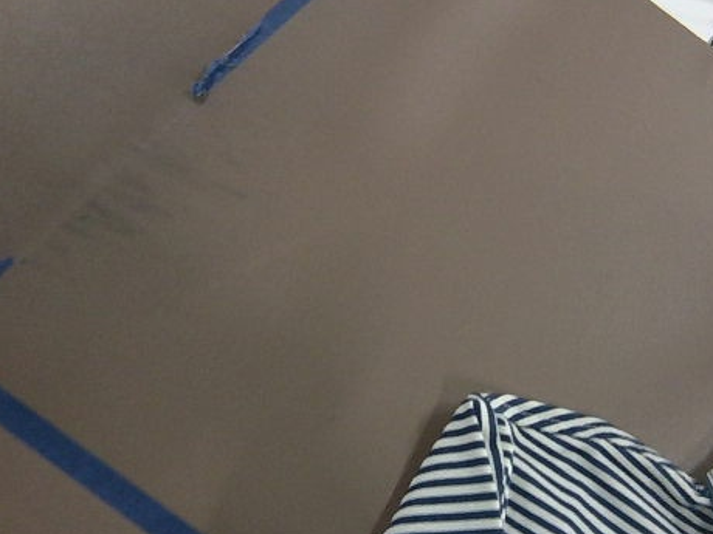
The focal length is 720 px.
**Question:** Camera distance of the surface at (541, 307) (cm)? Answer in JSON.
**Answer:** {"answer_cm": 33}

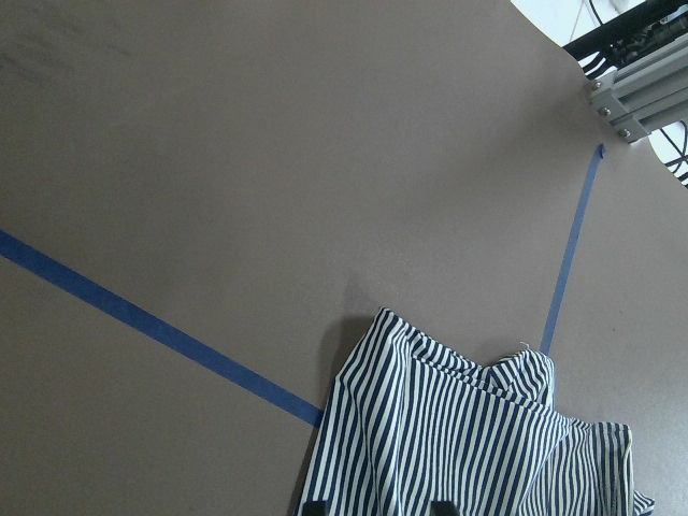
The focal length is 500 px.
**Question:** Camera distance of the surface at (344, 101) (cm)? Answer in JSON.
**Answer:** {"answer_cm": 34}

